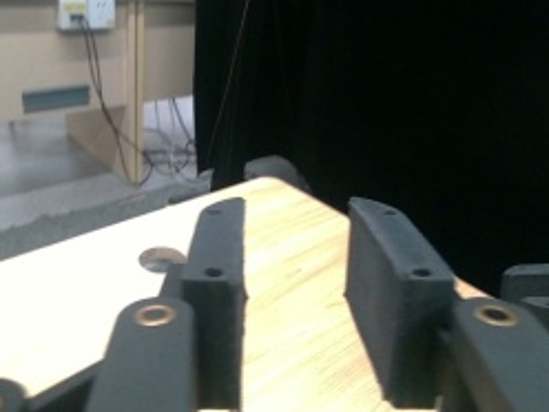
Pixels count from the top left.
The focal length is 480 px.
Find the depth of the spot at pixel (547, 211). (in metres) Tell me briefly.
The distance between the lens and the spot at pixel (547, 211) is 1.12m.

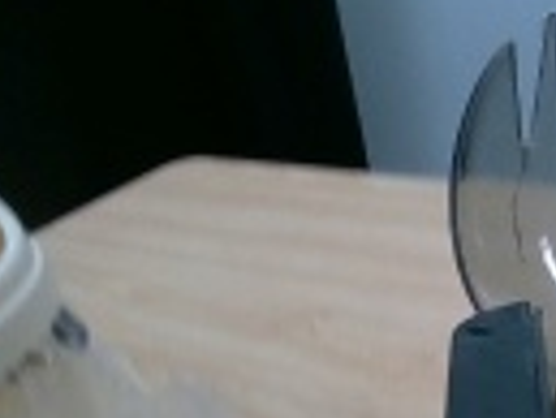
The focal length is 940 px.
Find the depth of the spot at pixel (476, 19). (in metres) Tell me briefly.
The distance between the lens and the spot at pixel (476, 19) is 1.73m.

